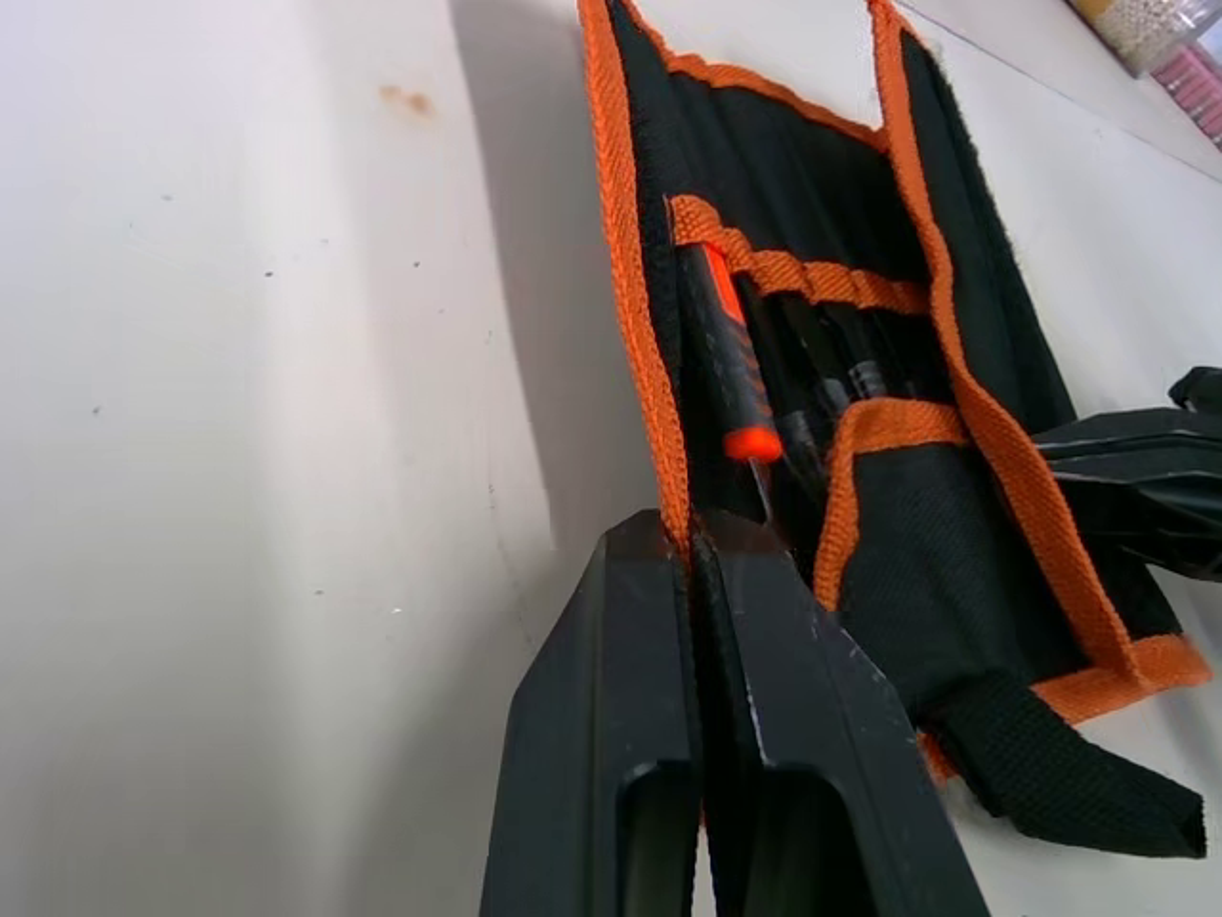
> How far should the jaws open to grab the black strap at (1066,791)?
About 1.7 cm.
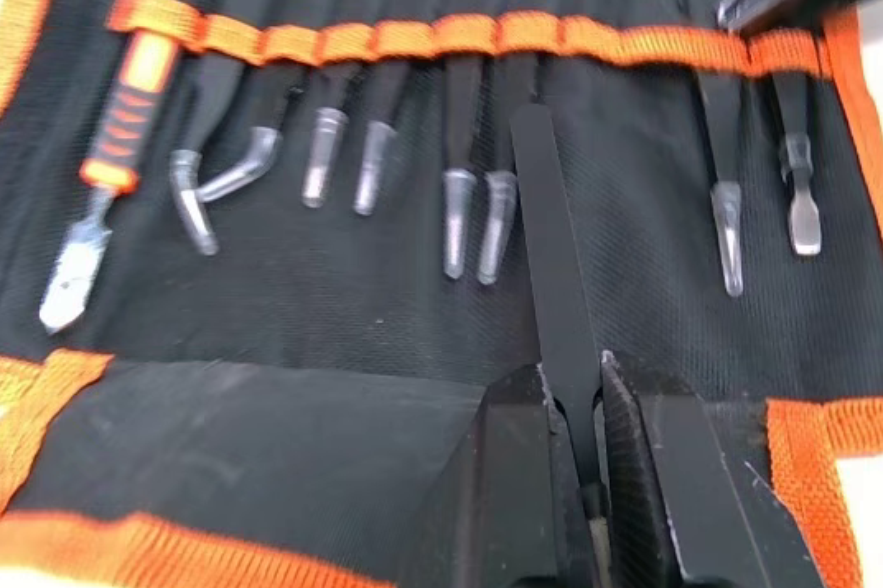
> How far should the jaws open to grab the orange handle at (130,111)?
About 1.2 cm.
